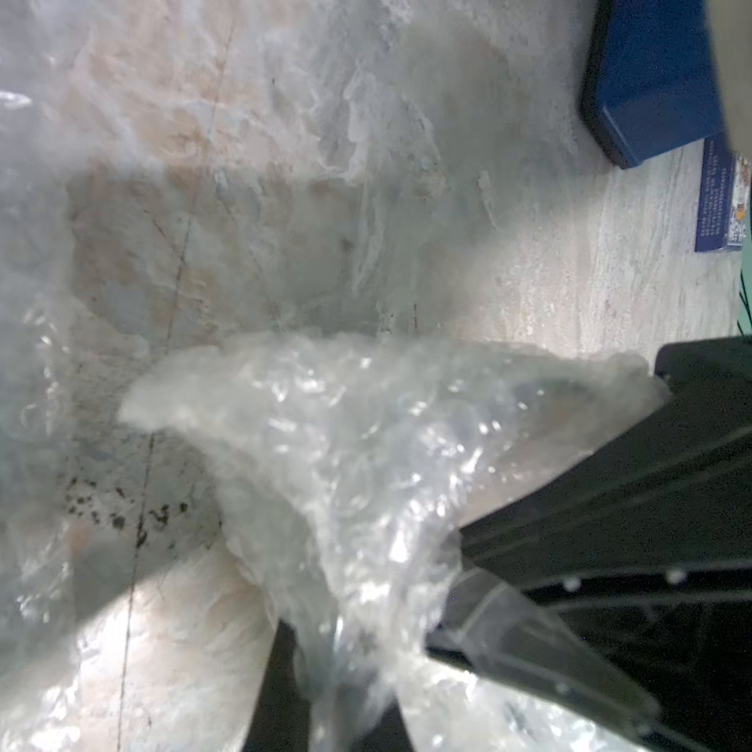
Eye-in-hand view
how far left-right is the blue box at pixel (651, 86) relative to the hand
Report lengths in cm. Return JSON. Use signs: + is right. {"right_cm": 15.2}
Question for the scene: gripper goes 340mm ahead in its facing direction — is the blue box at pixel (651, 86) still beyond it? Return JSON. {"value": false}
